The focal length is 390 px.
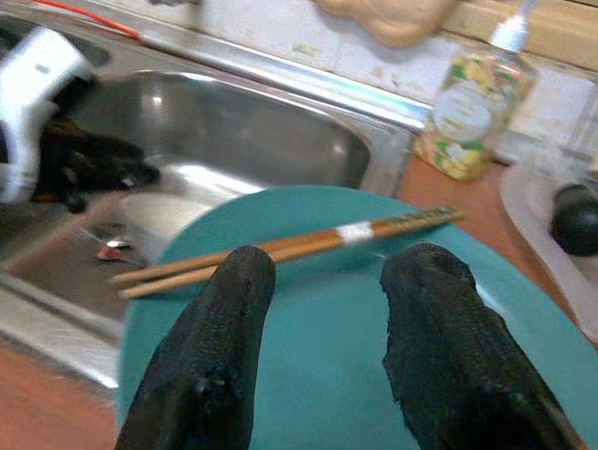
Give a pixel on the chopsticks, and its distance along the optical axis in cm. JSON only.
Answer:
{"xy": [278, 248], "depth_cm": 19.4}

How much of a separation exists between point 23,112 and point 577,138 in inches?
22.36

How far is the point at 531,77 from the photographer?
0.363 m

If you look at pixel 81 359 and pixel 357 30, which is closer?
pixel 81 359

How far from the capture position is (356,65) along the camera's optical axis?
0.532m

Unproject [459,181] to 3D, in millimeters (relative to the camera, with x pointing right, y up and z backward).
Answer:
(175, 48, -419)

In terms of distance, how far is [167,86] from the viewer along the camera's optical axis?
1.693ft

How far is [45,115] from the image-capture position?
247 millimetres

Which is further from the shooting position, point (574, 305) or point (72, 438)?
point (574, 305)

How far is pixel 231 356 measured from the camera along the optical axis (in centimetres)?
6.3

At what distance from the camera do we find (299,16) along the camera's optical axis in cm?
52.8

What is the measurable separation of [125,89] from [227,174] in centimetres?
17.3

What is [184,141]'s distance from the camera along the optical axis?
554mm

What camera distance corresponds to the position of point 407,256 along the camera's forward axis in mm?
95

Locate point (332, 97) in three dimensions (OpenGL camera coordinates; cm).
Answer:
(4.6, 17.5, -52.4)

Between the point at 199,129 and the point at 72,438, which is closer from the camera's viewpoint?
the point at 72,438

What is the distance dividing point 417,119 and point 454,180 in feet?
0.400

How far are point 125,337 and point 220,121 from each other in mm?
430
